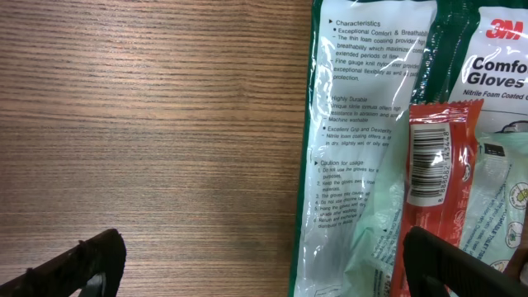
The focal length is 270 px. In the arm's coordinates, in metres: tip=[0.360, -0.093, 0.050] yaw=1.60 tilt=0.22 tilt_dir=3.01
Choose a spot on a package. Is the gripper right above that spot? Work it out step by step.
Package: at (367, 44)
Going straight down, the gripper lands at: (260, 183)
Gap right in the picture ≈ 0.050 m
Gap up in the picture ≈ 0.074 m
Picture right, in the arm's axes = (cos(yaw), sin(yaw)) = (cos(1.60), sin(1.60)) = (-0.029, 1.000)
Picture up, in the arm's axes = (-sin(yaw), cos(yaw)) = (-1.000, -0.029)
Move = gap right · picture right + gap up · picture up = 0.050 · (-0.029, 1.000) + 0.074 · (-1.000, -0.029) = (-0.075, 0.048) m
Goal = tip + move = (0.360, -0.093) + (-0.075, 0.048) = (0.285, -0.045) m
Length of the move = √((-0.075)² + 0.048²) = 0.089 m
Lined up (within 0.02 m)? 0.089 ≥ 0.02, so no
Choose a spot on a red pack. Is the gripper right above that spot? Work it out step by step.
Red pack: at (442, 123)
Going straight down, the gripper lands at: (260, 183)
Gap right in the picture ≈ 0.067 m
Gap up in the picture ≈ 0.042 m
Picture right, in the arm's axes = (cos(yaw), sin(yaw)) = (cos(1.60), sin(1.60)) = (-0.029, 1.000)
Picture up, in the arm's axes = (-sin(yaw), cos(yaw)) = (-1.000, -0.029)
Move = gap right · picture right + gap up · picture up = 0.067 · (-0.029, 1.000) + 0.042 · (-1.000, -0.029) = (-0.044, 0.066) m
Goal = tip + move = (0.360, -0.093) + (-0.044, 0.066) = (0.316, -0.027) m
Length of the move = √((-0.044)² + 0.066²) = 0.079 m
Lined up (within 0.02 m)? 0.079 ≥ 0.02, so no
